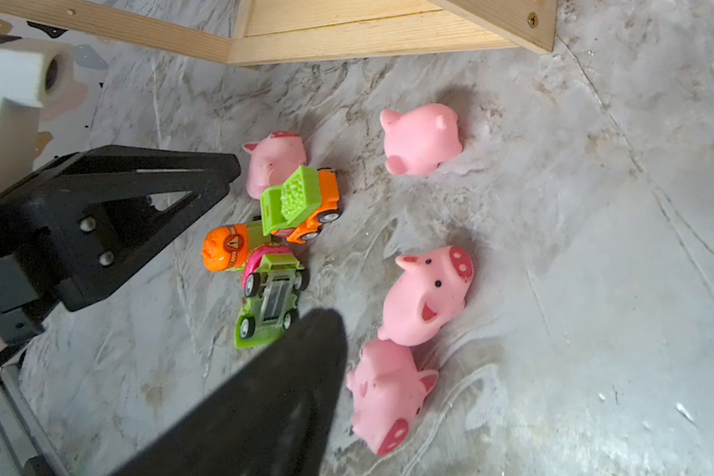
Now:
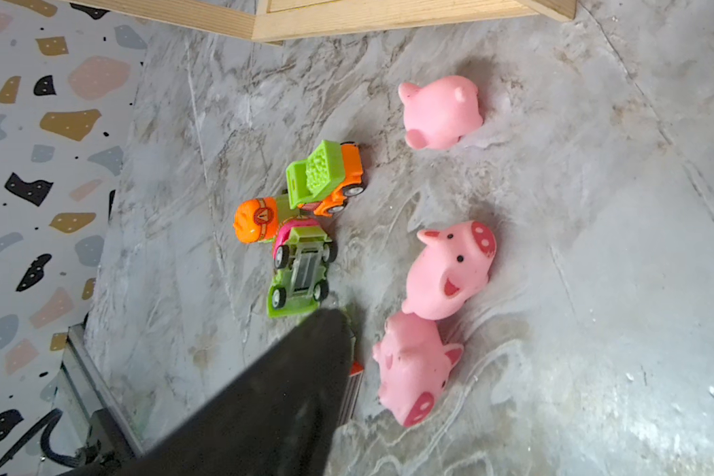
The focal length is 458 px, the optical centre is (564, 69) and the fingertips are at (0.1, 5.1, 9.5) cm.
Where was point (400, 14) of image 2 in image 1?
[383, 43]
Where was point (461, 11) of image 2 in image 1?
[443, 42]
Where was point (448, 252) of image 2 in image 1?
[426, 277]
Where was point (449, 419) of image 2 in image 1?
[422, 448]
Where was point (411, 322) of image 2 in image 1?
[386, 348]
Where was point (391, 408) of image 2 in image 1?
[364, 437]
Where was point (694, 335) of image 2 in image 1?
[662, 354]
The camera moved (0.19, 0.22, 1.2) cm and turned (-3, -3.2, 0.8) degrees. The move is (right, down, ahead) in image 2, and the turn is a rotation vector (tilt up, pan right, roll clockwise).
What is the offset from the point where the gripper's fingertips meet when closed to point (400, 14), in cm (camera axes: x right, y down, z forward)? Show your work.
Match in image 1: (383, 43)
Lens distortion: small
Without the rotation = (383, 43) rotated by (3, 3.2, -0.8) degrees = (411, 22)
Parallax in x = 411 - 400 = 11 px
Pixels from centre = 411 - 564 = -153 px
Depth = (focal length · move right - pixels from centre · move ahead) / parallax = (458 · 0.19 - (-153) · 1.2) / 11 = (87.02 - (-183.6)) / 11 = 270.62 / 11 = 24.6 cm
Right of the camera ≈ -8.8 cm
Down from the camera ≈ -2.7 cm
Offset = (right, down, depth) - fingertips = (-8.8, -2.7, 24.6) - (0.1, 5.1, 9.5) = (-8.9, -7.8, 15.1) cm
Between the fingers? no
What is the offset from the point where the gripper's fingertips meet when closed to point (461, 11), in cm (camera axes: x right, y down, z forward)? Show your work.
Match in image 1: (443, 42)
Lens distortion: small
Without the rotation = (443, 42) rotated by (3, 3.2, -0.8) degrees = (469, 20)
Parallax in y = 20 - 11 = 9 px, too small to triangulate
Depth ≈ 22.6 cm
Right of the camera ≈ -5.1 cm
Down from the camera ≈ -2.6 cm
Offset = (right, down, depth) - fingertips = (-5.1, -2.6, 22.6) - (0.1, 5.1, 9.5) = (-5.2, -7.7, 13.1) cm
Between the fingers? no
